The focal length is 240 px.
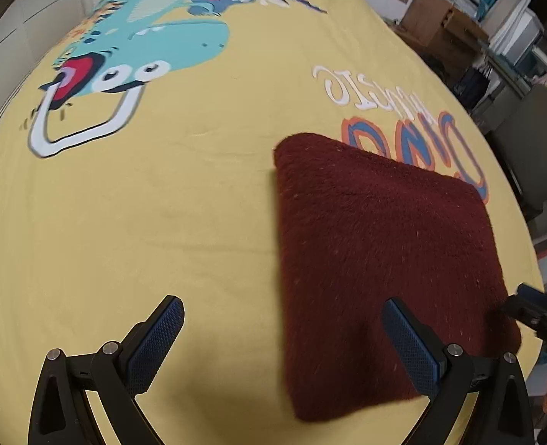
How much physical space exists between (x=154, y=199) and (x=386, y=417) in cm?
34.5

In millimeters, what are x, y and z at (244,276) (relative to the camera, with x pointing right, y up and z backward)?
(-27, -48, -210)

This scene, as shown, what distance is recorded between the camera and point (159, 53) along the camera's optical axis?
0.337m

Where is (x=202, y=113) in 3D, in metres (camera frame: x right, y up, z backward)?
(-0.094, 0.143, -0.278)

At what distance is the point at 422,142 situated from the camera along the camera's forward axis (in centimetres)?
32.7

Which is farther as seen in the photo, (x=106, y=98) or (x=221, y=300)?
(x=106, y=98)

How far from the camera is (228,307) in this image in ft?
0.647

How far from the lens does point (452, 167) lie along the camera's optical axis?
32.0cm

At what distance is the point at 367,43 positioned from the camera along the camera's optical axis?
0.502m

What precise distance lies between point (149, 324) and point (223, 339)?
0.120 m

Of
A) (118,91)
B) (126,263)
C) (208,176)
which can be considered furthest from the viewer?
(118,91)

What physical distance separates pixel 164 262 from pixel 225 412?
15.2 cm

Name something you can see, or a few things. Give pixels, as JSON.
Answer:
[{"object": "folded maroon knit garment", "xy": [379, 262]}]

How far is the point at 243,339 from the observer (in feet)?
0.617

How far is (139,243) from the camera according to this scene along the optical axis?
0.207 m

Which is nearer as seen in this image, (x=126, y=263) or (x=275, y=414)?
(x=275, y=414)

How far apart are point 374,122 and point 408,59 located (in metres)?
0.507

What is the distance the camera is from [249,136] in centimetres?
27.0
